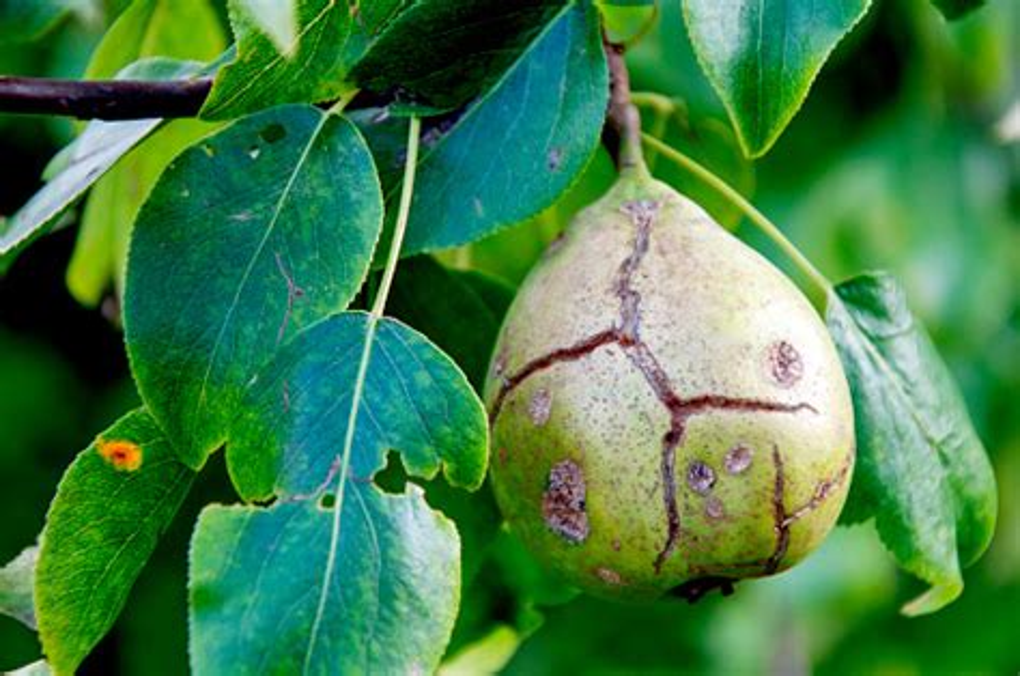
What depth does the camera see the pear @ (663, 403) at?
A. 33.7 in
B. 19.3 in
B.
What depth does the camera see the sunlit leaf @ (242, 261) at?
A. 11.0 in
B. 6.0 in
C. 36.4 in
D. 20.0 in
D.
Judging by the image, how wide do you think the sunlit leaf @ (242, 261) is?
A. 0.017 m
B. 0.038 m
B.
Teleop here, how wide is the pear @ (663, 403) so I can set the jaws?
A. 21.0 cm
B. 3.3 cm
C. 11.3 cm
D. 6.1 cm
D.
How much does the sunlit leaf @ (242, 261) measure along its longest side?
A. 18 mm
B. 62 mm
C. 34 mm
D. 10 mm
B.
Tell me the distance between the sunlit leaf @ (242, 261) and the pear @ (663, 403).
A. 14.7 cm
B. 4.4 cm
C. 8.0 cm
C.
